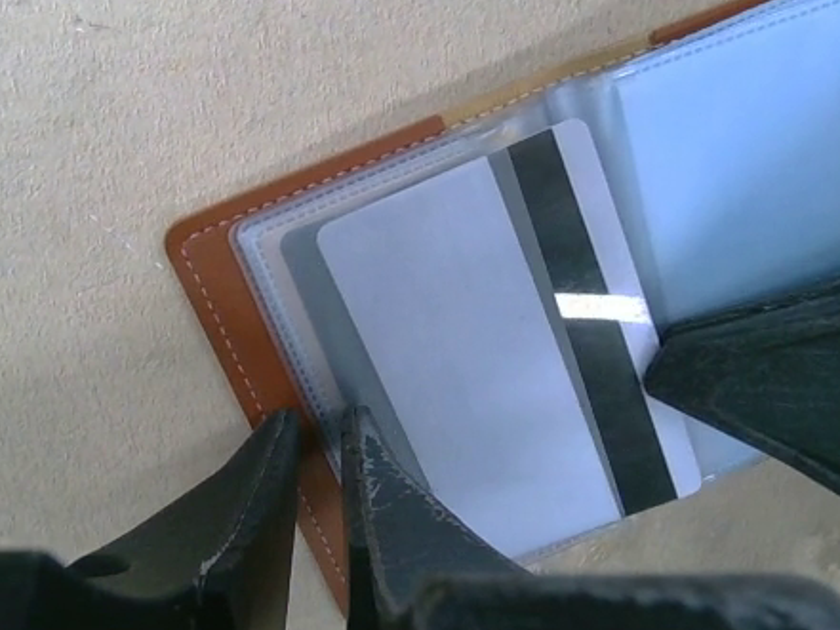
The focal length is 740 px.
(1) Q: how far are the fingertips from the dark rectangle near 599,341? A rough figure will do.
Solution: roughly 0.06 m
